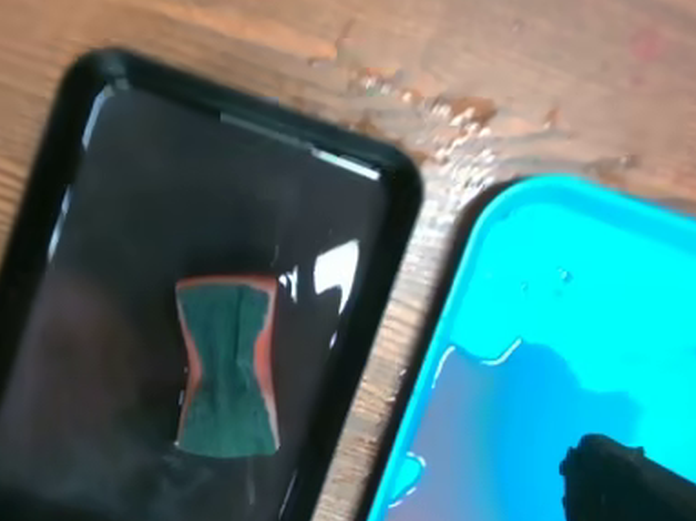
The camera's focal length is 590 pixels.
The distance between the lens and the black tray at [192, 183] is 324 mm.
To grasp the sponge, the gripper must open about 42 mm.
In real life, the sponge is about 92 mm long.
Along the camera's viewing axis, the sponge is 301 mm out.
